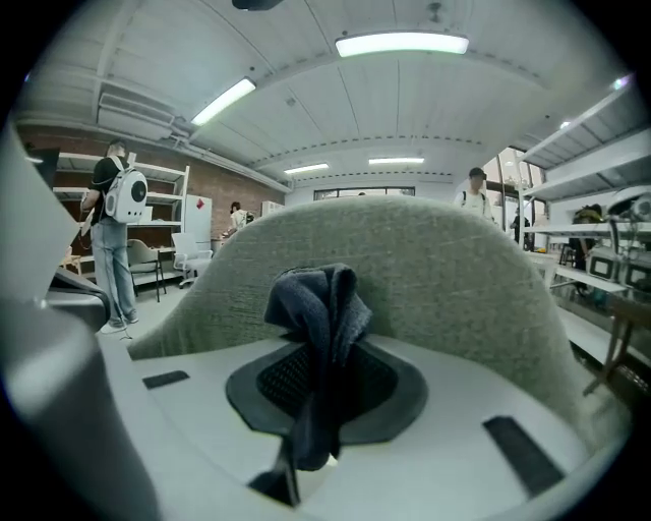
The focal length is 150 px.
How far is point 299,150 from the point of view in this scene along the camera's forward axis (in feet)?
10.775

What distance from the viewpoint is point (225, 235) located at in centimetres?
337.8

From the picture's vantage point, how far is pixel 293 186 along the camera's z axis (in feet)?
17.198

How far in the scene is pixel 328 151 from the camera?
3.088m

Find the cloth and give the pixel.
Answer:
(319, 304)

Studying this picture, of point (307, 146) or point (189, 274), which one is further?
point (307, 146)

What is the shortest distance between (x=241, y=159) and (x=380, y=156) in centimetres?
374.6

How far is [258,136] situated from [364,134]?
2.221 metres

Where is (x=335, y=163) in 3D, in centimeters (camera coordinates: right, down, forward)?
(14.3, -262.6, 395.2)

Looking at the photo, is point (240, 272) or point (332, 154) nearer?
point (240, 272)

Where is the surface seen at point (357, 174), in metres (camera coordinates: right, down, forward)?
(0.882, -2.628, 4.560)

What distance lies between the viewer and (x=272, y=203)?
15.900ft

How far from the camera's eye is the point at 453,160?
2.817m

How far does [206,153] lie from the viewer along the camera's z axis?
2335 mm

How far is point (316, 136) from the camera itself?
2769mm

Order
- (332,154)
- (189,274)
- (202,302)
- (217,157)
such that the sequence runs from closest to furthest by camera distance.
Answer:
(202,302), (189,274), (217,157), (332,154)

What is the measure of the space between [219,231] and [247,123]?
8.369 ft

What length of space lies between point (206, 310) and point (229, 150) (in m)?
4.506
